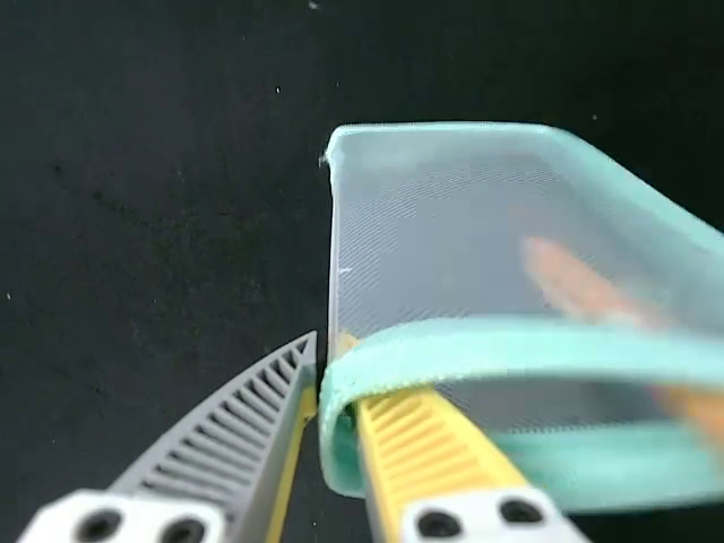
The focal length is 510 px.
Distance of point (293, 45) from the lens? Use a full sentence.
Relative to the camera, point (293, 45) sits at a depth of 28.7 cm.
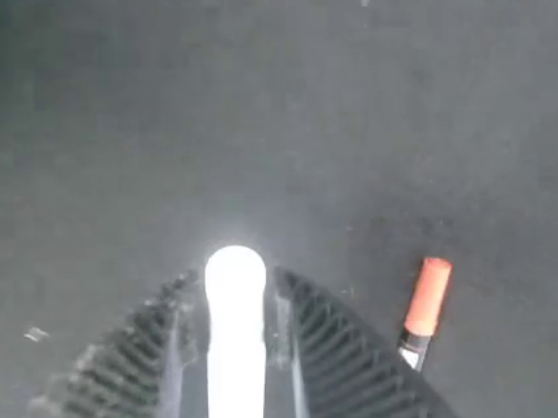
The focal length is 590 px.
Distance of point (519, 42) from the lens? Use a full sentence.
Relative to the camera, point (519, 42) sits at a depth of 17.9 cm.
